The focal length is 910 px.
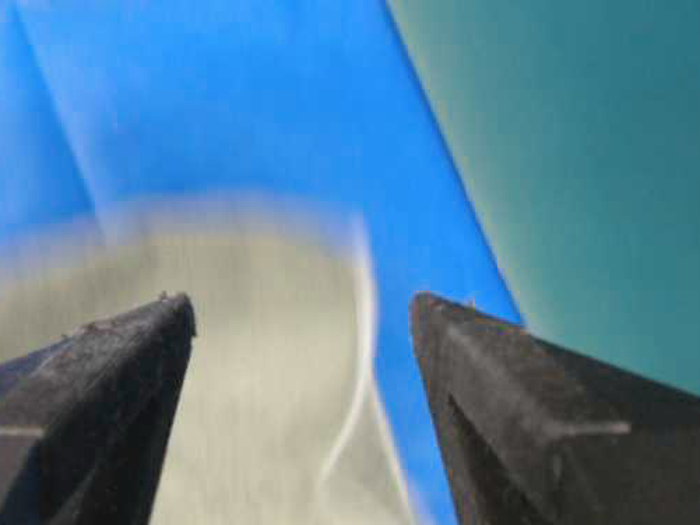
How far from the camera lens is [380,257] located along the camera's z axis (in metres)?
0.342

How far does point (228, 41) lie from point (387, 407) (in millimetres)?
152

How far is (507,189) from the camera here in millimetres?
362

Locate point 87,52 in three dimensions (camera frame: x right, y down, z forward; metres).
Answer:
(-0.097, -0.077, 0.332)

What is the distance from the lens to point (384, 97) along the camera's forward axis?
1.196ft

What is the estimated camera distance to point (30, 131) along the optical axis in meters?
0.317

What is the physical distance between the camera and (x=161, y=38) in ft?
1.123

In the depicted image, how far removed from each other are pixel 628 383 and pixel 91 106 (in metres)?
0.267

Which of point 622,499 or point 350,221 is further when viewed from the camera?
point 350,221

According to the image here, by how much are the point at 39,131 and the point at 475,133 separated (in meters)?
0.167

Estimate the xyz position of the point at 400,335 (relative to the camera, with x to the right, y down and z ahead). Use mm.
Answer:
(18, 27, 335)

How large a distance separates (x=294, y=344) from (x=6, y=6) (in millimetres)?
162

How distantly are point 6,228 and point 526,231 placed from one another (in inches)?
7.62

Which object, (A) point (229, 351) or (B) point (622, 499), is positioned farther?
(A) point (229, 351)

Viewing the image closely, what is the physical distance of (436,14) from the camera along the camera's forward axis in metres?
0.376

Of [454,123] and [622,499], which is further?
[454,123]

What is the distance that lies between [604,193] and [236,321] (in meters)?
0.151

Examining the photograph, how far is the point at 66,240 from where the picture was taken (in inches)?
12.18

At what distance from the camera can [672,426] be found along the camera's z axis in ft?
0.290

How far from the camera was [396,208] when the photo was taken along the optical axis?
1.150ft

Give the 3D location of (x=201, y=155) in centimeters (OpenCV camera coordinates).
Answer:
(-5.5, -3.9, 33.3)
